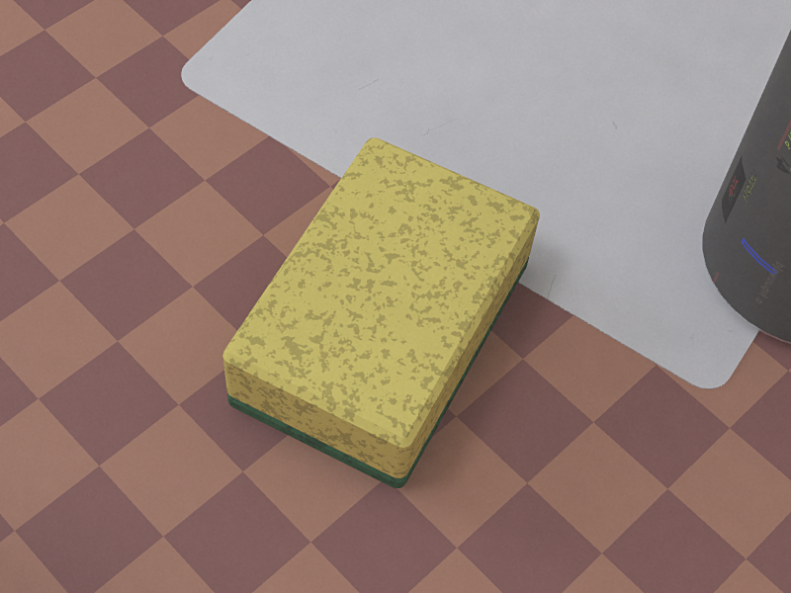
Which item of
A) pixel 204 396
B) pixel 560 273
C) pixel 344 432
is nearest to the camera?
pixel 344 432

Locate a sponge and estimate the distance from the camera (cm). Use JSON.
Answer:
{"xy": [381, 310], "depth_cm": 37.1}

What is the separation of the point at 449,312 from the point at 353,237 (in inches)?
1.43

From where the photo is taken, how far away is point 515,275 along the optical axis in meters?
0.40

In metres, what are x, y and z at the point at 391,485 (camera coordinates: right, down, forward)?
(-0.001, 0.053, 0.375)

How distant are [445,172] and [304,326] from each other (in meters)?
0.07

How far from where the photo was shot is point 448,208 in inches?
15.39

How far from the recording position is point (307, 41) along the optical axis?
1.514ft

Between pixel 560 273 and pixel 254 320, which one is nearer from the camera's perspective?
pixel 254 320

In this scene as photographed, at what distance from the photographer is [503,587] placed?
36.3 cm

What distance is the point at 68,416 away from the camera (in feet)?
1.26

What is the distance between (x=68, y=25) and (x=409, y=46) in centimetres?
11.8

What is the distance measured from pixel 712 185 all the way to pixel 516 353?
0.308ft

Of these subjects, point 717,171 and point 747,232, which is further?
point 717,171

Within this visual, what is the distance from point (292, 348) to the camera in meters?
0.36

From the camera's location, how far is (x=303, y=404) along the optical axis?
1.182 ft

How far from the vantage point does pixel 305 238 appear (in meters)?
0.38

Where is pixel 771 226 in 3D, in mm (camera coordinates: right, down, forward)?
(105, -19, 372)
